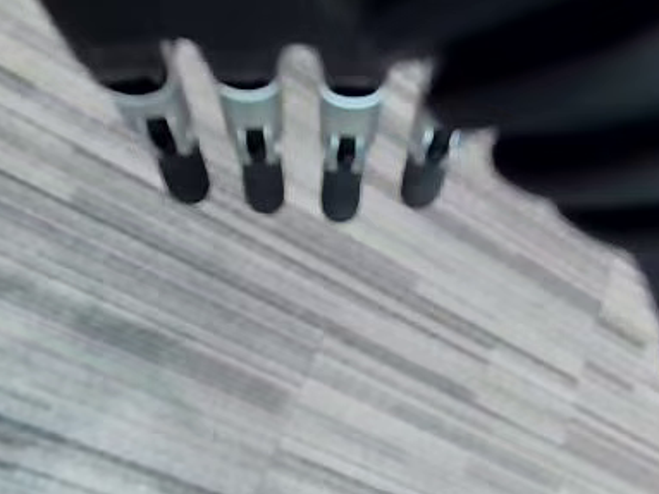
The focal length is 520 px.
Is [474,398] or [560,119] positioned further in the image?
[474,398]

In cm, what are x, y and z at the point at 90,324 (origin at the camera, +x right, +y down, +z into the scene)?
(-25.0, 8.2, 54.7)

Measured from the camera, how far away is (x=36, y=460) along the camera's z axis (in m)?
0.503

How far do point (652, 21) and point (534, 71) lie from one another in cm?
1.6

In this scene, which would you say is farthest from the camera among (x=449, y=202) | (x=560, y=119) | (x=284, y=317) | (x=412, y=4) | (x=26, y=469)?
(x=449, y=202)

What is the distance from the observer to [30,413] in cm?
51.1

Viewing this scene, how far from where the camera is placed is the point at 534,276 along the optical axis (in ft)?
2.425

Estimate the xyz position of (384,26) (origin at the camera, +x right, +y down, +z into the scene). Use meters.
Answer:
(0.007, -0.027, 0.069)

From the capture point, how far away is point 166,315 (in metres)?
0.572

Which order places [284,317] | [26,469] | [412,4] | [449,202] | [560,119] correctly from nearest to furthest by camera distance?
1. [412,4]
2. [560,119]
3. [26,469]
4. [284,317]
5. [449,202]

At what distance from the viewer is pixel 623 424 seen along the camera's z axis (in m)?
0.731

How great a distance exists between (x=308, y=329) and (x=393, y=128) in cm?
29.5

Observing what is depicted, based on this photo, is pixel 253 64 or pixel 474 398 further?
pixel 474 398

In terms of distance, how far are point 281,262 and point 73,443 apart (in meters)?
0.292

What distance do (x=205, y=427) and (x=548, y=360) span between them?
47.1 centimetres

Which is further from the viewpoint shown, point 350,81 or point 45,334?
point 45,334

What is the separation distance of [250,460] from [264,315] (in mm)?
164

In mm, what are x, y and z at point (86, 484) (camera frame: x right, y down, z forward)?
(-246, 241, 510)

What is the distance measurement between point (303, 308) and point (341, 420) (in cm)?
14.1

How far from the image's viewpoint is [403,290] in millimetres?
671

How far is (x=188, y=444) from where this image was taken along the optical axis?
54.7 cm

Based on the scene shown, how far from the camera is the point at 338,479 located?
58.7 centimetres

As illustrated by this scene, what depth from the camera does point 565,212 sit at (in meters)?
0.106
